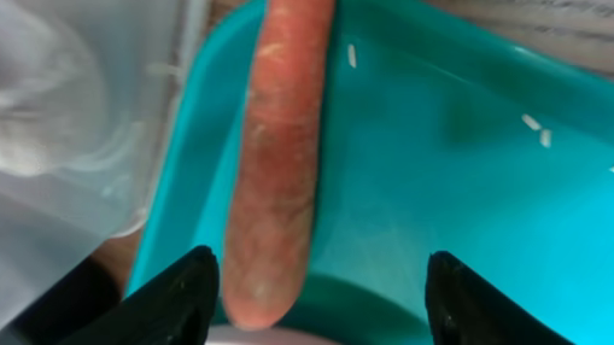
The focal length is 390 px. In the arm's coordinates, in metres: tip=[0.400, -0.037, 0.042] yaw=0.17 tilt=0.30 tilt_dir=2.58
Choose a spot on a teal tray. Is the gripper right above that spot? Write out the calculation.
Teal tray: at (583, 237)
Going straight down, the gripper lands at: (350, 191)
Error right in the picture ≈ 0.076 m
Error up in the picture ≈ -0.008 m
Picture right, in the arm's axes = (cos(yaw), sin(yaw)) = (cos(0.17), sin(0.17)) = (0.986, 0.169)
Picture up, in the arm's axes = (-sin(yaw), cos(yaw)) = (-0.169, 0.986)
Move = error right × picture right + error up × picture up = 0.076 × (0.986, 0.169) + (-0.008) × (-0.169, 0.986) = (0.076, 0.005) m
New position = tip + move = (0.400, -0.037) + (0.076, 0.005) = (0.476, -0.032) m
Distance to move = √(0.076² + 0.005²) = 0.076 m
Lined up (within 0.02 m)? 0.076 ≥ 0.02, so no
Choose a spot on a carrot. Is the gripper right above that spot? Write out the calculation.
Carrot: at (272, 204)
Going straight down, the gripper lands at: (350, 191)
Error right in the picture ≈ -0.019 m
Error up in the picture ≈ 0.005 m (as if seen from straight overhead; perspective puts the point's pixel below the landing spot)
Picture right, in the arm's axes = (cos(yaw), sin(yaw)) = (cos(0.17), sin(0.17)) = (0.986, 0.169)
Picture up, in the arm's axes = (-sin(yaw), cos(yaw)) = (-0.169, 0.986)
Move = error right × picture right + error up × picture up = -0.019 × (0.986, 0.169) + 0.005 × (-0.169, 0.986) = (-0.020, 0.002) m
New position = tip + move = (0.400, -0.037) + (-0.020, 0.002) = (0.380, -0.035) m
Distance to move = √((-0.020)² + 0.002²) = 0.02010 m
Lined up (within 0.02 m)? 0.02010 ≥ 0.02, so no
